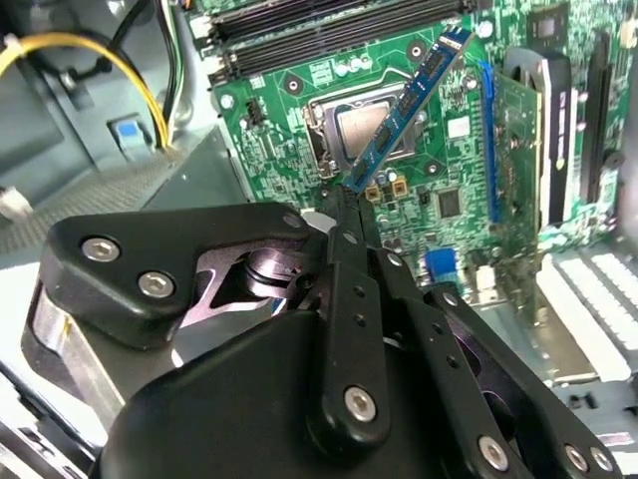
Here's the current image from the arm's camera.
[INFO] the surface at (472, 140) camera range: 25.5 centimetres.
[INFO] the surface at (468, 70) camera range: 23.3 centimetres.
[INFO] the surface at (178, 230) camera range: 9.0 centimetres.
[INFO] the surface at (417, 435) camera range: 7.3 centimetres.
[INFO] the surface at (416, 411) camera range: 7.8 centimetres.
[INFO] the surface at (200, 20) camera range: 22.3 centimetres.
